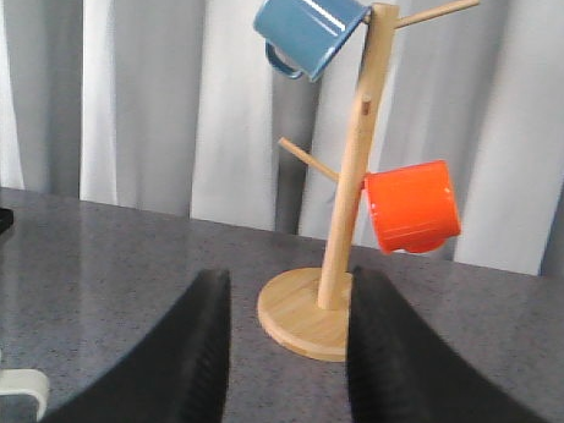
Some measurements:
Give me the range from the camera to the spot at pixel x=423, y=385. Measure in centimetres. 7.8 centimetres
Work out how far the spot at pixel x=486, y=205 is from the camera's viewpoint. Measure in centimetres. 66.1 centimetres
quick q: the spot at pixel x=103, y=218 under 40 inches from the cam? yes
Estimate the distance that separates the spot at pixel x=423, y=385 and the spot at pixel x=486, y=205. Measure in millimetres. 619 millimetres
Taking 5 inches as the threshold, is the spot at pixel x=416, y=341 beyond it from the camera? no
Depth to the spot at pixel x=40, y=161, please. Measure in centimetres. 73.2 centimetres
